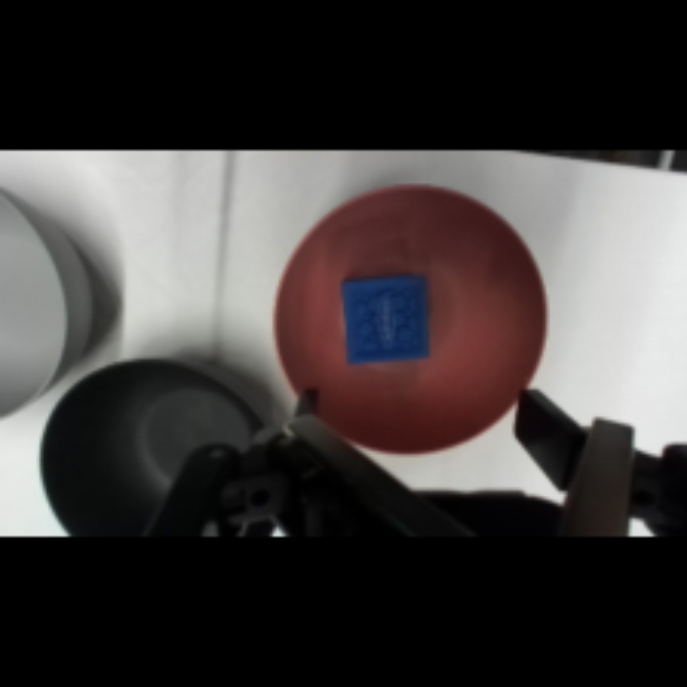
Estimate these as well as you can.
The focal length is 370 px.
- How far does the camera sit from the blue cube (mm)?
= 266
- Could you tell me the width of the blue cube (mm)?
= 57
